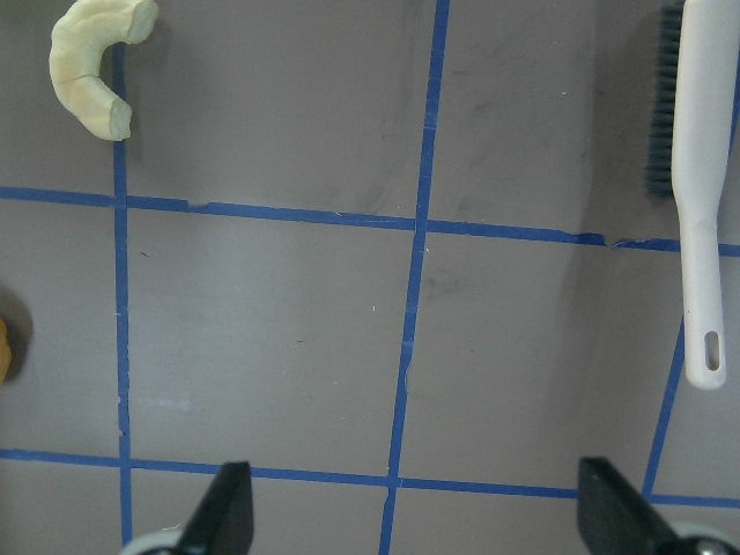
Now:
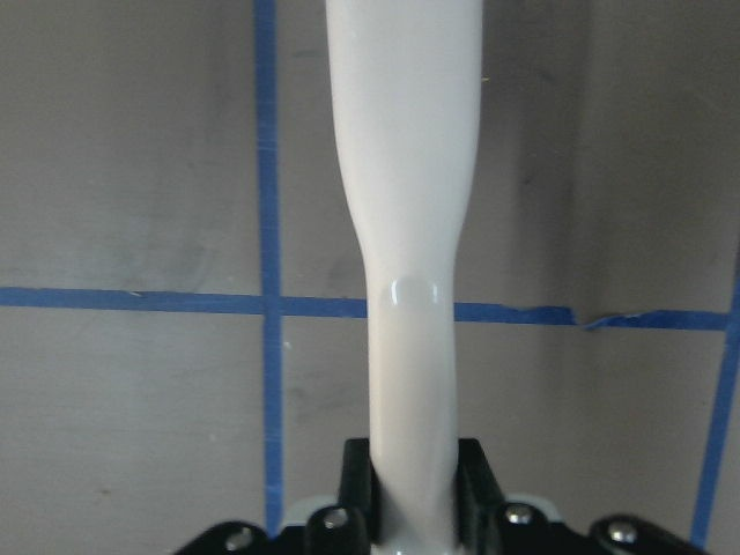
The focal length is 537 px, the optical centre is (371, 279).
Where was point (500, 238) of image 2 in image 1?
[563, 190]
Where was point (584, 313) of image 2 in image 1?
[611, 238]
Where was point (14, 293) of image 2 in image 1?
[262, 210]
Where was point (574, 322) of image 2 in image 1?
[604, 243]
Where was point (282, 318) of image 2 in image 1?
[426, 233]
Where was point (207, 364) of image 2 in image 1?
[376, 261]
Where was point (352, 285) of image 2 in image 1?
[470, 214]
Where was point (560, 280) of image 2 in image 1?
[597, 217]
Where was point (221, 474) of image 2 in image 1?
[376, 333]
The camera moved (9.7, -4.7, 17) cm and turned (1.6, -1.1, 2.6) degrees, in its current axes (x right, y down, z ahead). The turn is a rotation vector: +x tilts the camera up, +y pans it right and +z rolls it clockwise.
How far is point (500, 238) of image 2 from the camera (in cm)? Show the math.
In image 1: (563, 190)
Lens distortion: small
Corrected for the turn = (563, 190) rotated by (-1.6, 1.1, -2.6) degrees = (570, 196)
Shift in x = 570 - 500 = 70 px
Pixels from centre = 570 - 371 = 199 px
Depth = (focal length * move right - pixels from centre * move ahead) / shift = (537 * 9.7 - 199 * 17) / 70 = (5208.9 - 3383) / 70 = 1825.9 / 70 = 26.1 cm
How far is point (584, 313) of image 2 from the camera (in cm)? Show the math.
In image 1: (611, 238)
Lens distortion: small
Corrected for the turn = (611, 238) rotated by (-1.6, 1.1, -2.6) degrees = (621, 242)
Shift in y = 242 - 313 = -71 px
Pixels from centre = 242 - 279 = -37 px
Depth = (focal length * move down - pixels from centre * move ahead) / shift = (537 * (-4.7) - (-37) * 17) / (-71) = (-2523.9 - (-629)) / (-71) = -1894.9 / (-71) = 26.7 cm
